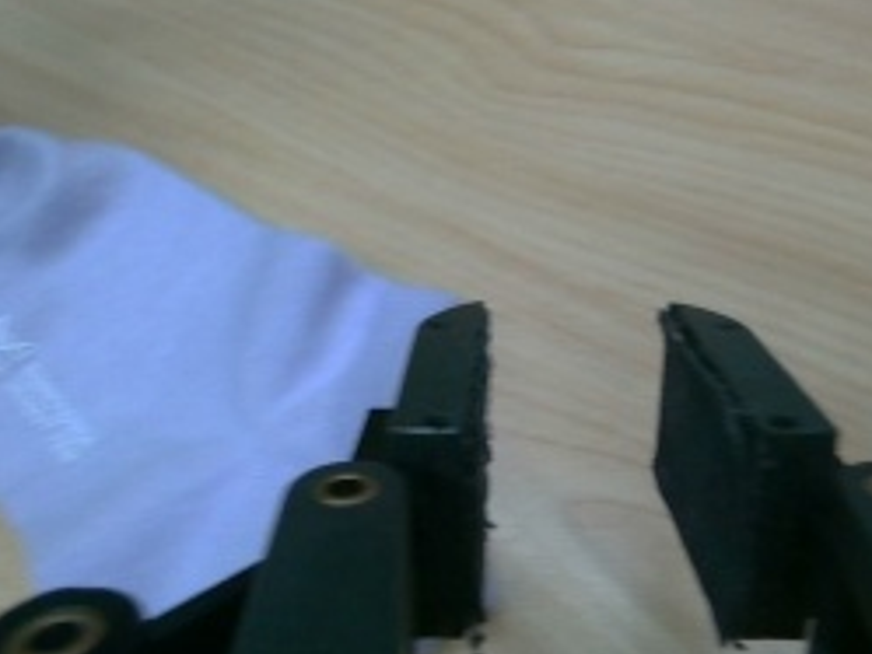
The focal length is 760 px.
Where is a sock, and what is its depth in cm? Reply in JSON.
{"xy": [99, 354], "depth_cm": 17.3}
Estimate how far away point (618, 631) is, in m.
0.126
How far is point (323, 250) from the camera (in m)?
0.178
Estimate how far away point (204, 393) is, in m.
0.164
